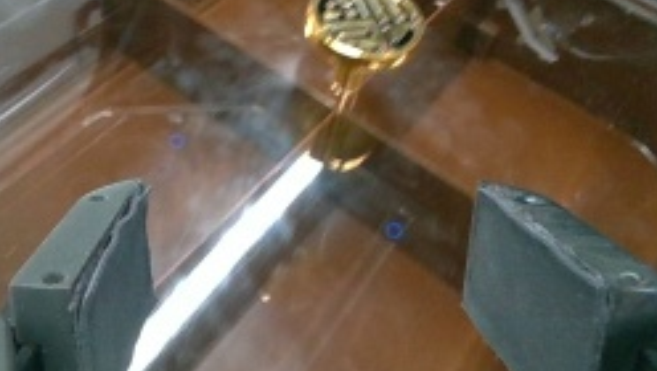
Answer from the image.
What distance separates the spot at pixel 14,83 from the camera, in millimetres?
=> about 225 mm
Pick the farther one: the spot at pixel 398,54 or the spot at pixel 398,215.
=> the spot at pixel 398,215
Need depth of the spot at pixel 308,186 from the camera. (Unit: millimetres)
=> about 227 mm
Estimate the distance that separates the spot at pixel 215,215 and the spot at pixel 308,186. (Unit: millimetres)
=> about 38 mm
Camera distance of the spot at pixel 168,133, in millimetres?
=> about 233 mm
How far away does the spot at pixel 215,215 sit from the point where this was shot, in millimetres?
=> about 218 mm
